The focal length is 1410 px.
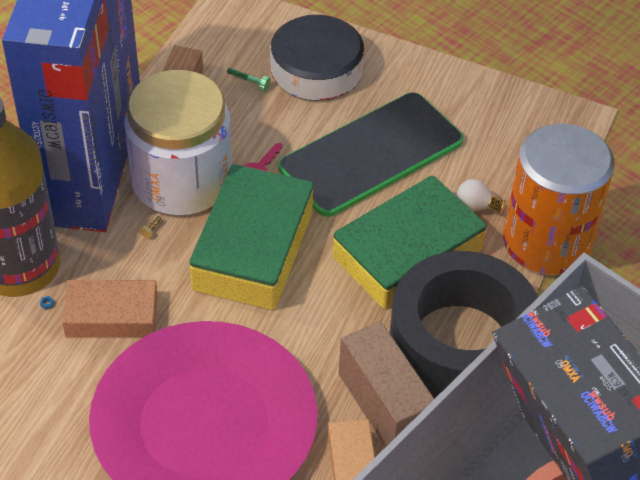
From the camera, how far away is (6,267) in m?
1.099

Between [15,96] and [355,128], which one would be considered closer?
[15,96]

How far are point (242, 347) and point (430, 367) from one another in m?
0.149

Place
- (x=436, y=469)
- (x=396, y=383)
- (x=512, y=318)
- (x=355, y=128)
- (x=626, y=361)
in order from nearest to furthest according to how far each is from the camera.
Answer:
(x=626, y=361), (x=436, y=469), (x=396, y=383), (x=512, y=318), (x=355, y=128)

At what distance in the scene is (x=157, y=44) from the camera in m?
1.321

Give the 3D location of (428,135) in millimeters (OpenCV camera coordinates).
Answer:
(96, -92, 1241)

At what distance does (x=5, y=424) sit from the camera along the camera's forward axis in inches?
41.52

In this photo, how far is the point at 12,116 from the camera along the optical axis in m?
1.258

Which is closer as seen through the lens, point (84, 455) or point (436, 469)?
point (436, 469)

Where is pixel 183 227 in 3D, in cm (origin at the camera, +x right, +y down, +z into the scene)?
(-11.4, -1.0, 117.9)

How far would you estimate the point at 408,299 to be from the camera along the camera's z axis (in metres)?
1.078

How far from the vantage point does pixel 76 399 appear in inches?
42.12

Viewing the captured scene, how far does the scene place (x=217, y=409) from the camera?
106.3 cm

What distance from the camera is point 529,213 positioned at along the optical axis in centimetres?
110.8

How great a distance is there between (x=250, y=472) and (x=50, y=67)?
33.0cm

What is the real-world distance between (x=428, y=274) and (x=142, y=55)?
0.386 metres

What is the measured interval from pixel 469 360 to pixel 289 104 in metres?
0.341
